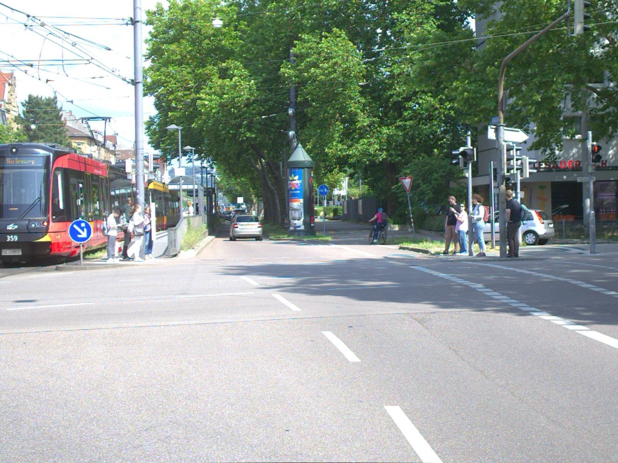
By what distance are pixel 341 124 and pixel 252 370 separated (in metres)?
65.6

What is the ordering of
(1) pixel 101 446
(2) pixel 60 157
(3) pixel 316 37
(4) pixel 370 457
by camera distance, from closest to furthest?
(4) pixel 370 457 < (1) pixel 101 446 < (2) pixel 60 157 < (3) pixel 316 37

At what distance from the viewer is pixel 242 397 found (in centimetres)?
1132

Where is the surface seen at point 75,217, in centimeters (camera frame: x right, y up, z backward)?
(-600, 35, -3393)

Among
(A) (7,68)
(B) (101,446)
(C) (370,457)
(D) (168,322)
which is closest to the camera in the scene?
(C) (370,457)

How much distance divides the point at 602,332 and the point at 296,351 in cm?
448

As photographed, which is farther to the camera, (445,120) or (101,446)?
(445,120)

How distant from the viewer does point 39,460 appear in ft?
27.3

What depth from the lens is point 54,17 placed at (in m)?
38.6

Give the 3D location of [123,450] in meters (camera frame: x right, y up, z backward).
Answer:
(-1.24, -1.45, -8.82)

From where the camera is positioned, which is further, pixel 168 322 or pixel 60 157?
pixel 60 157

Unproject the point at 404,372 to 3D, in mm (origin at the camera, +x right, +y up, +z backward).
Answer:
(926, -1363, -12846)

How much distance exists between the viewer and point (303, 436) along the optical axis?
9428mm

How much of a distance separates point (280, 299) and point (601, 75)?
3997 cm

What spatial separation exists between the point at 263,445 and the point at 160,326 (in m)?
8.80

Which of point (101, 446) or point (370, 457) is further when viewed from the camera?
point (101, 446)

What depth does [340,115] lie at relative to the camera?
251 ft

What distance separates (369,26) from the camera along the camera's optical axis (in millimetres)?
79692

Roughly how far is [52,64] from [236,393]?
29796mm

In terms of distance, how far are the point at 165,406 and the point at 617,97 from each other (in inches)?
1981

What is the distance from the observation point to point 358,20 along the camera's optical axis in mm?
78419

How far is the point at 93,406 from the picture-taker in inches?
423

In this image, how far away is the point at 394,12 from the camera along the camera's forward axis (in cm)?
7945
